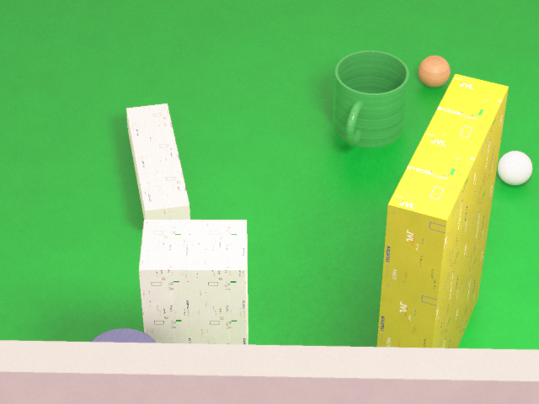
Behind the spot at (466, 126), at a greater camera distance, sits the ball at (434, 71), by 0.48m.
Relative to the camera, the mug at (370, 110) is deeper than the spot at (237, 261) by 0.34m.
Out of the spot at (218, 230) and the spot at (256, 209), closest to the camera is the spot at (218, 230).
Comparing how far the box at (442, 220) and the spot at (475, 280) are from the camera, the nearer is the box at (442, 220).
Along the camera's viewing axis, the spot at (180, 288) is 1.33m out.
The camera's distance to the spot at (165, 279) comes out to 1.32m.
